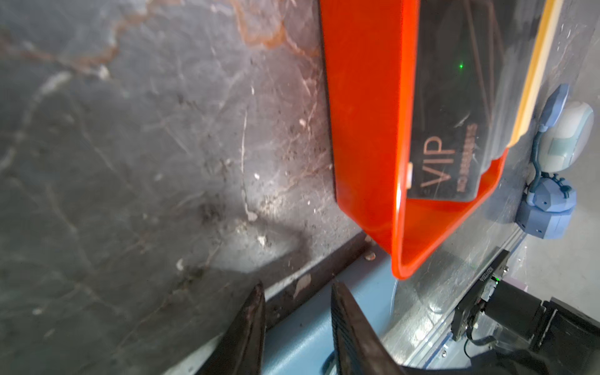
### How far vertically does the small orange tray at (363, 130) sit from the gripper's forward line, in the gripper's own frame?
up by 6.9 centimeters

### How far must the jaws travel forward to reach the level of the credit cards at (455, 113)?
roughly 1.2 centimeters

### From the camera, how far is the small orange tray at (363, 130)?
roughly 7.1 centimeters

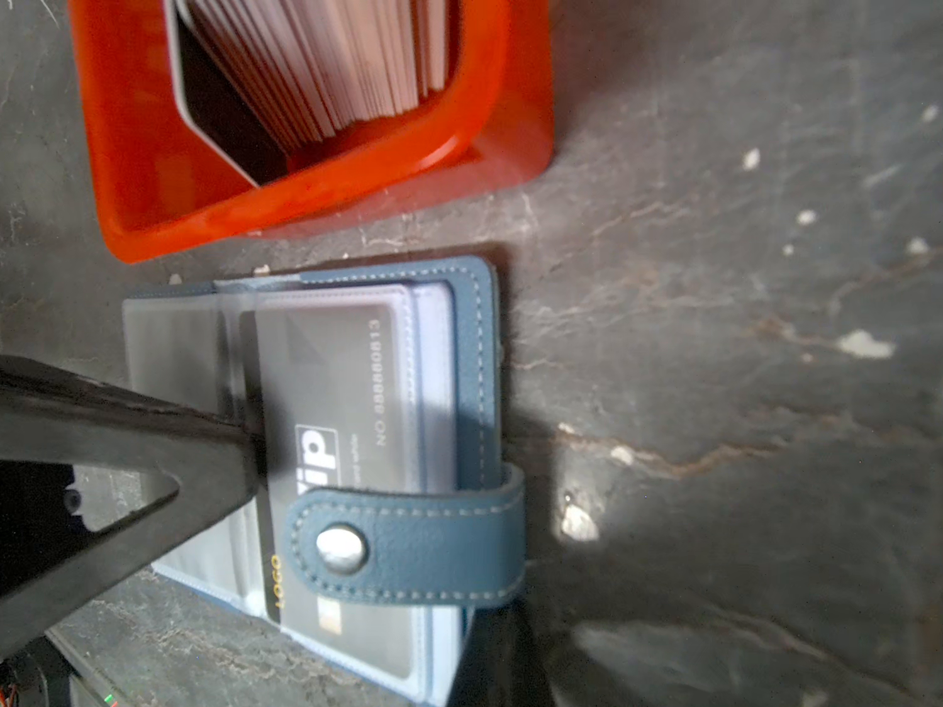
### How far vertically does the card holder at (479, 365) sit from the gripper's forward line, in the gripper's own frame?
up by 5.1 centimeters

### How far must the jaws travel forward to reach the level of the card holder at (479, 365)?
roughly 1.7 centimeters

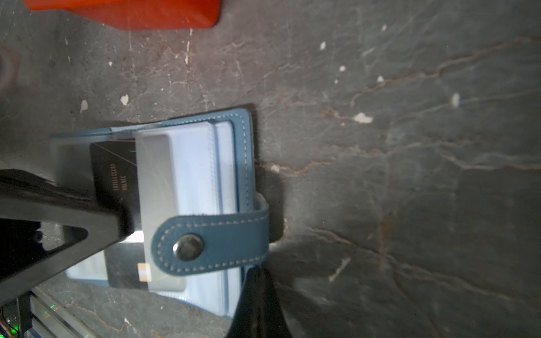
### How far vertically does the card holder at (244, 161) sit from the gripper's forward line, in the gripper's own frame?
up by 5.1 centimeters

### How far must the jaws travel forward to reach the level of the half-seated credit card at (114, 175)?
roughly 3.8 centimeters

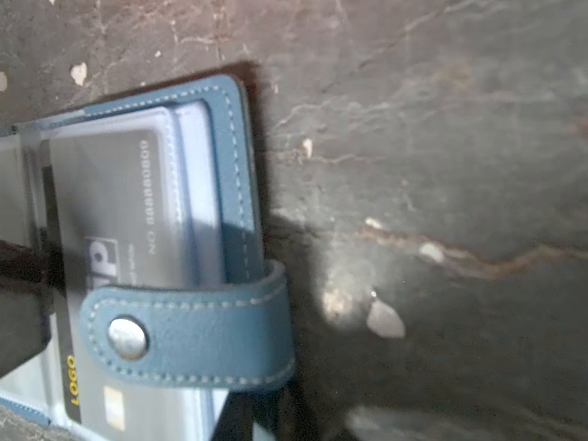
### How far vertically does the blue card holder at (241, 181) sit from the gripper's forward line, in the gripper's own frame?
up by 4.4 centimeters

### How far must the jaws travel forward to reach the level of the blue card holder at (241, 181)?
roughly 1.9 centimeters

